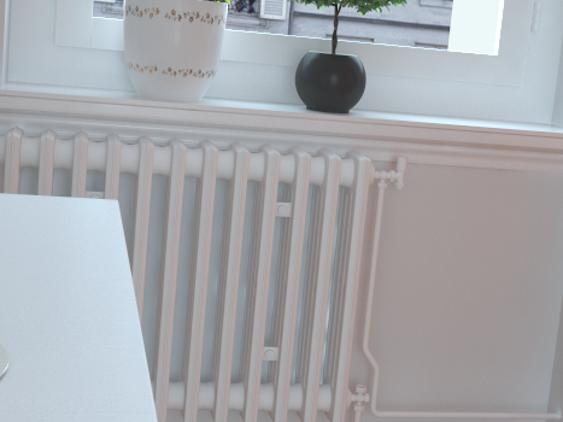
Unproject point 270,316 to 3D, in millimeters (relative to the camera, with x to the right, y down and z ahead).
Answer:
(-23, 233, 2363)

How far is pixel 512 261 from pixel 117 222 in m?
1.54

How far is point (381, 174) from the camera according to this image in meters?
2.27

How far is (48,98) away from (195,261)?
439mm

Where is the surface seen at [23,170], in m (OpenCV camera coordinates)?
(-0.53, -0.08, 2.21)

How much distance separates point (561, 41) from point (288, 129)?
0.77m

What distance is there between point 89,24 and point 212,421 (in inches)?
35.9

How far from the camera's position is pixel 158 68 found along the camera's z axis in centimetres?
218

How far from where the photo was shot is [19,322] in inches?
28.1

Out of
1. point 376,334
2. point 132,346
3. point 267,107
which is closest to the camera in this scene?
point 132,346

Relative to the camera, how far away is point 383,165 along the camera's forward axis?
7.70 feet

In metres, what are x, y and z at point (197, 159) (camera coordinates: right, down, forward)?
(-0.17, -0.10, 2.17)

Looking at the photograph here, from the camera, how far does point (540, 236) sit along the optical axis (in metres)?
2.44

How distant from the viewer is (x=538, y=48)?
8.37 feet

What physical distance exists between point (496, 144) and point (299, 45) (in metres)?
0.50

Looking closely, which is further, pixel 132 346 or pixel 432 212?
pixel 432 212

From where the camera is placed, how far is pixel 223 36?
2.25m

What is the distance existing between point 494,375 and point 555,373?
0.15 m

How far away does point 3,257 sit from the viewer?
0.89m

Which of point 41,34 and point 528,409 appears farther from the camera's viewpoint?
point 528,409

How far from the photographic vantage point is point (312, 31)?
243 cm

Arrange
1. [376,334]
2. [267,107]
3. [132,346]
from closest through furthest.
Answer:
[132,346]
[267,107]
[376,334]
